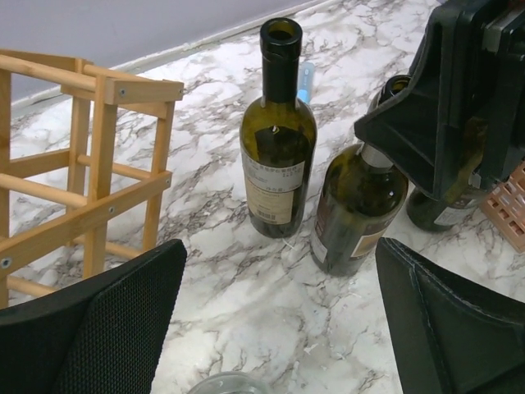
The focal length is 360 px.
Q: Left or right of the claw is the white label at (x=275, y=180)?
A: Hmm, left.
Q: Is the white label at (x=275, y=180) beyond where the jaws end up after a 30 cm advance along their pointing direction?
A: no
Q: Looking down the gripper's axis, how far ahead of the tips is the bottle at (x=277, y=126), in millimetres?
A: 163 mm from the fingertips.
